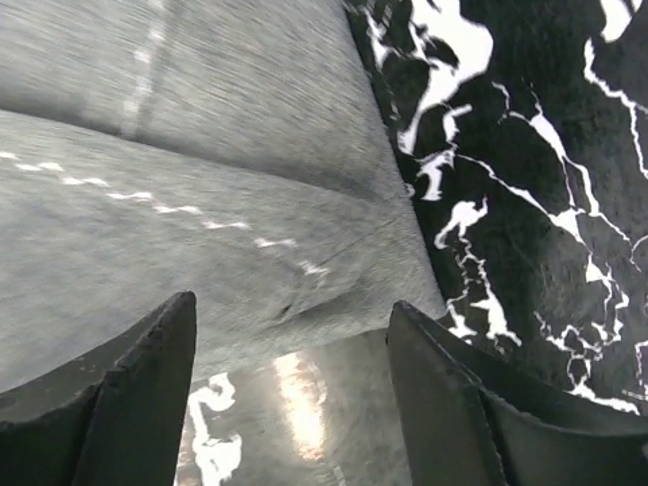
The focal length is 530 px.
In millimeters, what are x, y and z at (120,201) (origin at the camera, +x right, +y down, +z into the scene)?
(-85, -17, 214)

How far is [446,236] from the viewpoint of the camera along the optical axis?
0.654 ft

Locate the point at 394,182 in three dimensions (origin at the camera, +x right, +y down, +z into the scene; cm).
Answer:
(2.5, -2.2, 19.5)

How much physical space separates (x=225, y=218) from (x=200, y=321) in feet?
0.145

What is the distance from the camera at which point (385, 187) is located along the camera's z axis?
0.192 metres

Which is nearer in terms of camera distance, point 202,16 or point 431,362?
point 431,362

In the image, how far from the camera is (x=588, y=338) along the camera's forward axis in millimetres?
193

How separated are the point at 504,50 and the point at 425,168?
0.157 feet

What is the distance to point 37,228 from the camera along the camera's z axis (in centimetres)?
22.3

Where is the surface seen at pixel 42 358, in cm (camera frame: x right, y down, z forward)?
(-11.7, 4.8, 21.1)

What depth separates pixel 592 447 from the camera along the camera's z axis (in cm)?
4.8

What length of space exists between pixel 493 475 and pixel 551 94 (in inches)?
5.83

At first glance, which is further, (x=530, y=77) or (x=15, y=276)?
(x=15, y=276)

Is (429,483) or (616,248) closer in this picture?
(429,483)

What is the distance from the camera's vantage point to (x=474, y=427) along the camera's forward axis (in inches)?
3.08

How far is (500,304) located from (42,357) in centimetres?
18.4

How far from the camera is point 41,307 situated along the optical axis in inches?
8.51

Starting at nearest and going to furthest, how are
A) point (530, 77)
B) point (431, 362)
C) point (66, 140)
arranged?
point (431, 362) < point (530, 77) < point (66, 140)

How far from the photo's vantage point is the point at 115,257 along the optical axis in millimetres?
216

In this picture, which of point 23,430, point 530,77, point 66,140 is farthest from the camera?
point 66,140

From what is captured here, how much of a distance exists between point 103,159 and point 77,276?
0.167 feet

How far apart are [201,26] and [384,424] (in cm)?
17.4

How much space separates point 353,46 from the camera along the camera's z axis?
0.189 meters
